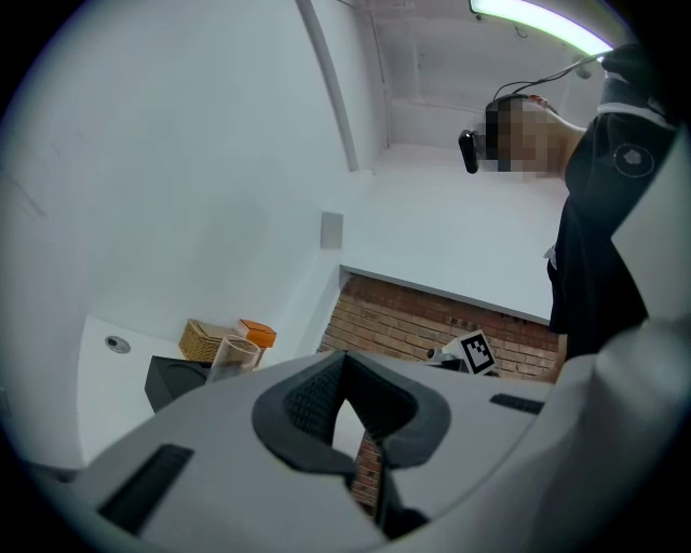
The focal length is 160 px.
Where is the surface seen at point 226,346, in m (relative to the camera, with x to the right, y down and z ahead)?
(-0.153, 0.091, 0.172)

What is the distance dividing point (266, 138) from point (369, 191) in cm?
85.8

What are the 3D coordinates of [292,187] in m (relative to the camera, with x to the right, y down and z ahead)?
(-0.243, -0.401, 0.670)

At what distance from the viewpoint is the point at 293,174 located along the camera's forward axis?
65.0 cm

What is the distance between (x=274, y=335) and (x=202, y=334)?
29.9 cm

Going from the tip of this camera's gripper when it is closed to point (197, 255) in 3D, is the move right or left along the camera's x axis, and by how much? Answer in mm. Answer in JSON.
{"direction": "left", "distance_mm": 454}

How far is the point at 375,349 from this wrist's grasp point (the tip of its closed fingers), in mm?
857

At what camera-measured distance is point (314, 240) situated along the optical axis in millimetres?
940

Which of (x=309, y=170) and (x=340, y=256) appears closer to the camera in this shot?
(x=309, y=170)

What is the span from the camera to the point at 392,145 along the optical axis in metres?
1.53

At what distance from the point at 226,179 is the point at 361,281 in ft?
2.94

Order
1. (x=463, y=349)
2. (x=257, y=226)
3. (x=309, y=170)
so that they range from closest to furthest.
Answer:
1. (x=463, y=349)
2. (x=257, y=226)
3. (x=309, y=170)

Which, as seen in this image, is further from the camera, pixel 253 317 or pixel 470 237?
pixel 470 237

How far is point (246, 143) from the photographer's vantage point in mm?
411

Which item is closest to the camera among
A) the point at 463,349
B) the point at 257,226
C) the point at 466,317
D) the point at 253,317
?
the point at 463,349

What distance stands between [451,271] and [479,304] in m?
0.23

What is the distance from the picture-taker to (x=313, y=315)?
85.3cm

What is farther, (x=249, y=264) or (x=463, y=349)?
(x=249, y=264)

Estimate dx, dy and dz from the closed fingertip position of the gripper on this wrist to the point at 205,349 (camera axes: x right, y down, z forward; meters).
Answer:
(-0.406, 0.158, 0.247)

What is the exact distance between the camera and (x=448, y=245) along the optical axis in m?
0.86

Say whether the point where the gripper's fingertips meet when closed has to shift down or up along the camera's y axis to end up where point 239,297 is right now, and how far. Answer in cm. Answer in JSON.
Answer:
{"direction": "down", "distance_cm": 3.3}

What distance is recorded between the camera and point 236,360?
0.576 feet

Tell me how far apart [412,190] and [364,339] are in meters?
1.13

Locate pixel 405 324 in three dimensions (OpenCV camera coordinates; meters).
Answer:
(0.346, 0.284, 0.891)

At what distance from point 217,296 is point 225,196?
1.107 feet

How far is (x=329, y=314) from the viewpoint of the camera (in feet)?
3.30

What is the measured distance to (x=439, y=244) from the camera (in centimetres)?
88.1
